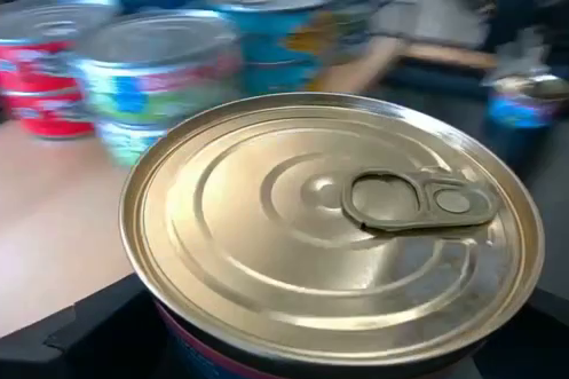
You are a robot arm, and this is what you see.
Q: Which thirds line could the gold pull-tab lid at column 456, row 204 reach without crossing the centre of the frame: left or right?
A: Right
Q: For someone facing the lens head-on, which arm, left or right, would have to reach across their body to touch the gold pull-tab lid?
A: Right
